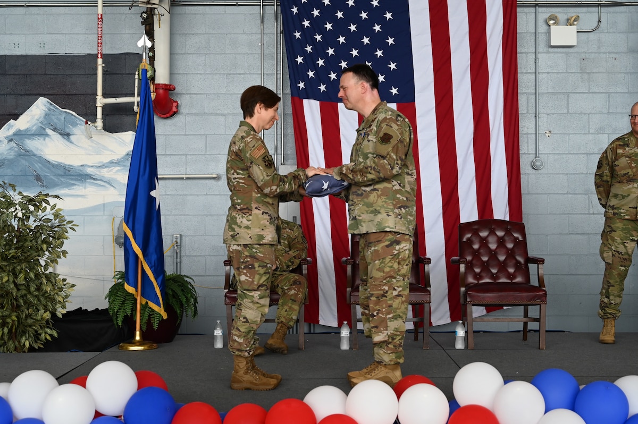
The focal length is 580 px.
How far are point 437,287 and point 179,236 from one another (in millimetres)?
2370

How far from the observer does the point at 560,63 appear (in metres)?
5.34

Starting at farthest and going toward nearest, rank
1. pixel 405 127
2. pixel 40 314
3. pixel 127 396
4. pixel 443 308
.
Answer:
pixel 443 308, pixel 40 314, pixel 405 127, pixel 127 396

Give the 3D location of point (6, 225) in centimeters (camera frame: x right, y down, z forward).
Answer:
(-220, 9, 407)

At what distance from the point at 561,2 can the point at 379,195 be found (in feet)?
11.6

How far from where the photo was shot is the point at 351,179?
2.96m

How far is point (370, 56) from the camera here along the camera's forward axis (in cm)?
511

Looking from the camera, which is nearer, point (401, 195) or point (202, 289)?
point (401, 195)

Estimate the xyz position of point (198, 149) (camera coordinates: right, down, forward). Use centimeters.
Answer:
(-111, -58, 534)

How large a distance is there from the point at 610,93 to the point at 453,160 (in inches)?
64.2

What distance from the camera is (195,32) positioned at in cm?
537

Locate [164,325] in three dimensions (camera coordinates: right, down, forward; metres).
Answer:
(-1.19, 0.88, 4.47)

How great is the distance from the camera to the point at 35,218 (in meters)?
4.26

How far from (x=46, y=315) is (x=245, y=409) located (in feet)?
8.72

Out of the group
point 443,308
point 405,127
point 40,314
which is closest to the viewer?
point 405,127

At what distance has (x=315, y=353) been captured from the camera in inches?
160

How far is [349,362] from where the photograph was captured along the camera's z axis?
375 centimetres

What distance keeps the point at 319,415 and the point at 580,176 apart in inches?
164

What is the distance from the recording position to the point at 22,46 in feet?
17.6

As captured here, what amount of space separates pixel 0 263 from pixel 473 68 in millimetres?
4095

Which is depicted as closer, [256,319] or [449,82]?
[256,319]

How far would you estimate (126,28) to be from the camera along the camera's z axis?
5.35 m

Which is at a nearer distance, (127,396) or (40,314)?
(127,396)
